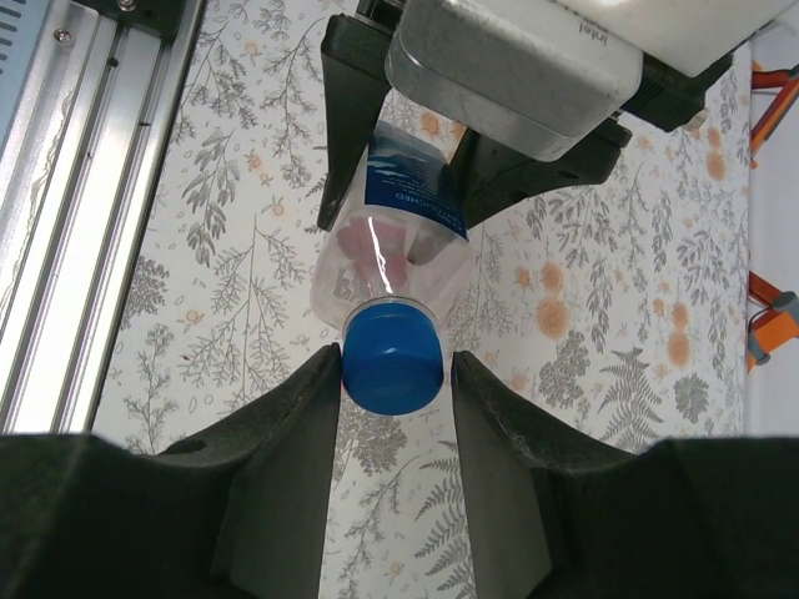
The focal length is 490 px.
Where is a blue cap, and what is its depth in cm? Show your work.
Pixel: (392, 358)
Endpoints: (392, 302), (392, 414)
Size in the image = 414 - 302 = 112 px
Physical size ≈ 3.4 cm
Distance = focal length * physical size / size in the image = 490 * 3.4 / 112 = 14.9 cm
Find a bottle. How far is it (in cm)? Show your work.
Pixel: (395, 262)
Endpoints: (321, 251), (465, 290)
Size in the image = sqrt((465 - 321)^2 + (290 - 251)^2) = 149 px
Physical size ≈ 5.3 cm
Distance = focal length * physical size / size in the image = 490 * 5.3 / 149 = 17.4 cm
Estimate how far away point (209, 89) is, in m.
0.384
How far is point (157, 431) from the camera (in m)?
0.343
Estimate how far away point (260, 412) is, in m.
0.094
